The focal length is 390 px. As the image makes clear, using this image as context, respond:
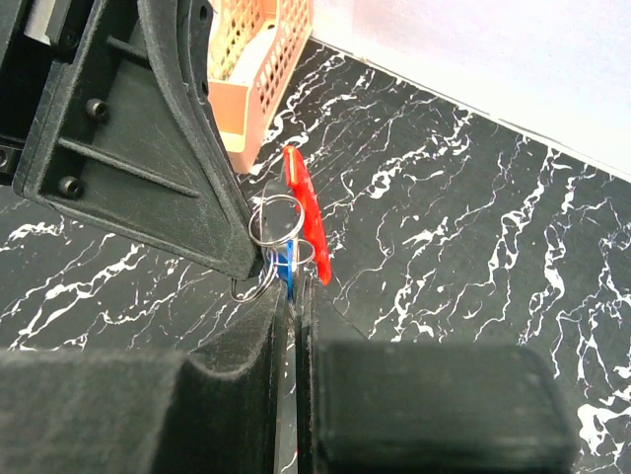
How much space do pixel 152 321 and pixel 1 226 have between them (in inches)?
9.95

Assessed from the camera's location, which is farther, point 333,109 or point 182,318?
point 333,109

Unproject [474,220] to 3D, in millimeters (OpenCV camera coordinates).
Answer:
(184, -23, 450)

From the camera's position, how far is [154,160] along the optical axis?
0.476 ft

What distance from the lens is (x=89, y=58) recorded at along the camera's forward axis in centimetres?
12.9

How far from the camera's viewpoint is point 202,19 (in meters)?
0.166

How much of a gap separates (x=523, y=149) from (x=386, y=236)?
22.4cm

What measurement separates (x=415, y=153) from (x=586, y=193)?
20.7 cm

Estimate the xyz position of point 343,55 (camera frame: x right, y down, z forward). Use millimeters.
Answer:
(43, -290, 606)

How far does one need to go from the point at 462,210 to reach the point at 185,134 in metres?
0.387

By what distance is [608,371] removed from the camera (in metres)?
0.362

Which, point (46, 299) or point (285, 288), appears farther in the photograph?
point (46, 299)

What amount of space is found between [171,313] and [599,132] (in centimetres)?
55.2

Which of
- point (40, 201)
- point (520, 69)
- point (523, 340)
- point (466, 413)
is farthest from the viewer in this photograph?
point (520, 69)

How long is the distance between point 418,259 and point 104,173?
0.346 m

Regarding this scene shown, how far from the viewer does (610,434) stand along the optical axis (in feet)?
1.107

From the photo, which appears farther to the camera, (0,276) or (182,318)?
(0,276)

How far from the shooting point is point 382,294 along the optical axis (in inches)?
16.19

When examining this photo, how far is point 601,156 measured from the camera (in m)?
0.480

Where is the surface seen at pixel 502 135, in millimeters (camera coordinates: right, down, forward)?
(247, -139, 510)

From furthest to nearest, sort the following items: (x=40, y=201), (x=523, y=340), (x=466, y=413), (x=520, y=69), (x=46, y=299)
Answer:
(x=520, y=69)
(x=46, y=299)
(x=523, y=340)
(x=40, y=201)
(x=466, y=413)

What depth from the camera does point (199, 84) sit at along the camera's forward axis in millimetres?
160

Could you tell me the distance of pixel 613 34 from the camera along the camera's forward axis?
15.85 inches
